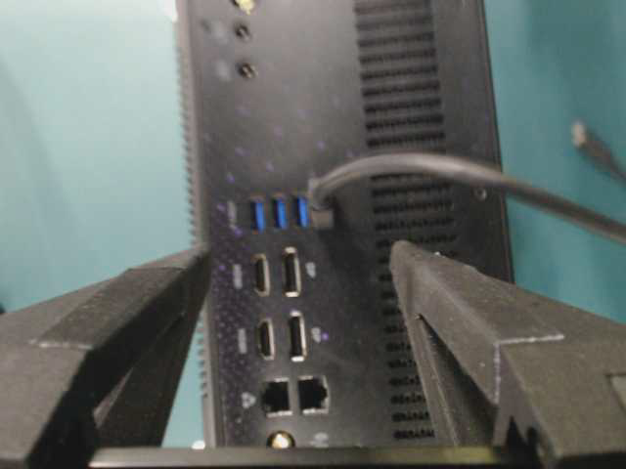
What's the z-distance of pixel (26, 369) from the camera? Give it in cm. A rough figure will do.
8
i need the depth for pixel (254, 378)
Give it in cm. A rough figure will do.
25
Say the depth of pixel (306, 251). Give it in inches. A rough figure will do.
10
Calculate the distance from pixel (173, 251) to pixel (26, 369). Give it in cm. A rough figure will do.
38
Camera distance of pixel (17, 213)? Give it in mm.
466
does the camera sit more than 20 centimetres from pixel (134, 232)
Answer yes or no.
Yes
